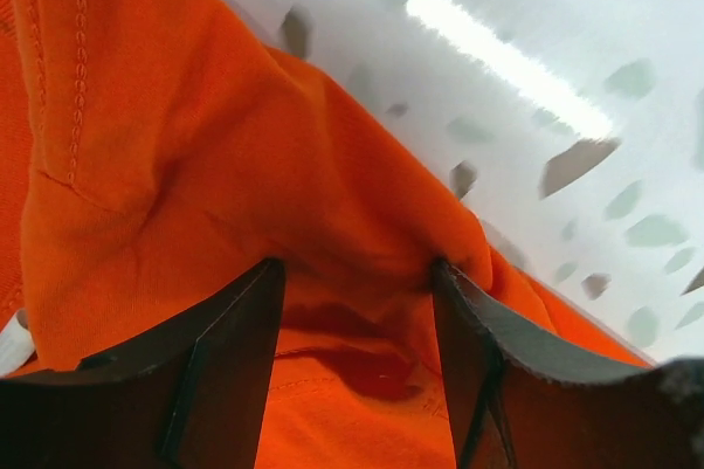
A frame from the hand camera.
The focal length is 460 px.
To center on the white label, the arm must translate left.
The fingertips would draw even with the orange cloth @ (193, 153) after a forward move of 12mm.
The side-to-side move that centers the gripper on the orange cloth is 44mm to the left.
